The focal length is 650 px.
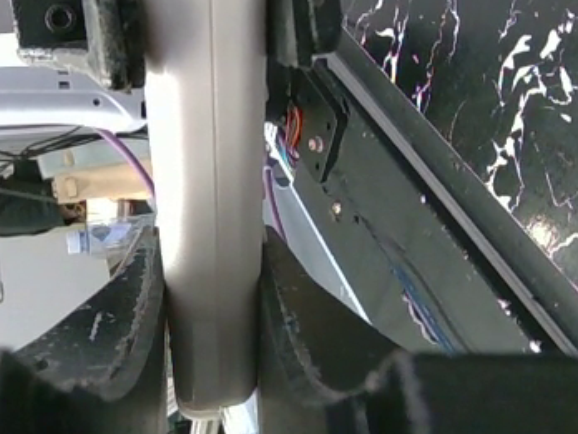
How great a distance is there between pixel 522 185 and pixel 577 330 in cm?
7.4

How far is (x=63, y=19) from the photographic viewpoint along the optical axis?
5.24 inches

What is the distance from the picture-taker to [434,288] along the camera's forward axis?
42.6 cm

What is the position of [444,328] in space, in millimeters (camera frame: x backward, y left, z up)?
(-422, -95, -68)

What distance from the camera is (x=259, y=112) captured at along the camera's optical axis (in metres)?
0.09

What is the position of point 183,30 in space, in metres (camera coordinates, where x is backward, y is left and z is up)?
(-0.078, 0.013, 0.023)

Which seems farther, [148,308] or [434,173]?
[434,173]

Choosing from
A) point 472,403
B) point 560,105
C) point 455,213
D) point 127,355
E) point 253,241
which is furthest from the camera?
point 455,213

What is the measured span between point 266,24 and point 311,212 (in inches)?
19.40

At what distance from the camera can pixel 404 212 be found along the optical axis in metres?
0.45

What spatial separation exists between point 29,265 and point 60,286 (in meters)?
0.15

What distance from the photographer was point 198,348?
0.11 m

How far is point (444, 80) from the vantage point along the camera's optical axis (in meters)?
0.39

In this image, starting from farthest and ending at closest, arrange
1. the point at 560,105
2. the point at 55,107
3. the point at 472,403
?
the point at 55,107, the point at 560,105, the point at 472,403

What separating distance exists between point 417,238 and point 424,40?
127mm

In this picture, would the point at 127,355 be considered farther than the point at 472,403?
Yes

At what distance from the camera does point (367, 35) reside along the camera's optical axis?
1.514 ft

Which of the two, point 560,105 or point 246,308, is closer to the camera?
point 246,308

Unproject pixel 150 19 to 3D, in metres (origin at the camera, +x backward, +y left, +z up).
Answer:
(-0.078, 0.017, 0.025)

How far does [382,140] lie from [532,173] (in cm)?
14.0

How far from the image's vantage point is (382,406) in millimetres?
39

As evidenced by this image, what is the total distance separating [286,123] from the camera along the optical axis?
0.57 m
